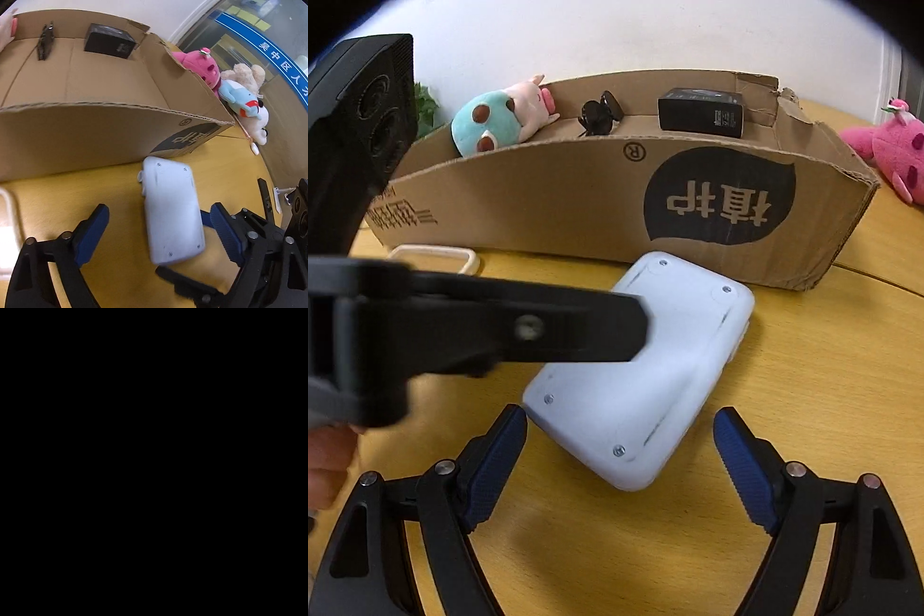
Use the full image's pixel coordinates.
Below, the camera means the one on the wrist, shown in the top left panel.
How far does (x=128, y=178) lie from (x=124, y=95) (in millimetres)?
124

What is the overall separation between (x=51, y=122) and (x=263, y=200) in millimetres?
480

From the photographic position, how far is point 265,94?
0.500m

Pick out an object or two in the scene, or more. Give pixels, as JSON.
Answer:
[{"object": "glass partition", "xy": [265, 54]}]

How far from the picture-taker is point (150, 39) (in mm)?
290

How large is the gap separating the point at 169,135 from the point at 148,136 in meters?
0.019

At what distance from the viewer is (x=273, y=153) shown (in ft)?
1.664

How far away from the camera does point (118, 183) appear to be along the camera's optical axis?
138 mm

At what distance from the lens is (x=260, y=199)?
0.323 m

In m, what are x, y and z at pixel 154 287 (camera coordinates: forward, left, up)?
(0.097, 0.001, -0.129)

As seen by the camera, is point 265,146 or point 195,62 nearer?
point 195,62

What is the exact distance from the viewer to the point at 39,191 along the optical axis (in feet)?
0.303

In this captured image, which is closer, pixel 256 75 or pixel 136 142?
pixel 136 142

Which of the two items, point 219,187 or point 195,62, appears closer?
point 219,187

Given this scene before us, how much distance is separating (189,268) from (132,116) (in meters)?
0.168

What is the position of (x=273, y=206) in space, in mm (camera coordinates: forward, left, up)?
(385, -455, -192)

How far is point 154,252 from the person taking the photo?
102 mm

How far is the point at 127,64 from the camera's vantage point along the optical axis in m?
0.256
